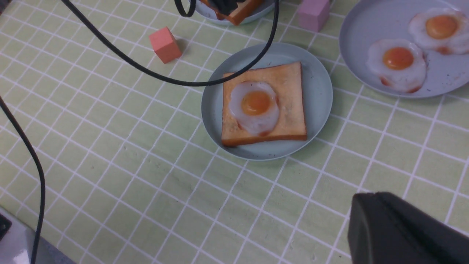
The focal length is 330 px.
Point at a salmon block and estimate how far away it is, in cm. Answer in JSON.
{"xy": [166, 50], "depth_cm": 53.3}
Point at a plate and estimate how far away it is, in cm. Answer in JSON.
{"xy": [284, 53], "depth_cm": 50.1}
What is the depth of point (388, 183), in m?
0.402
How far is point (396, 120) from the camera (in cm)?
43.0
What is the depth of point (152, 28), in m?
0.596
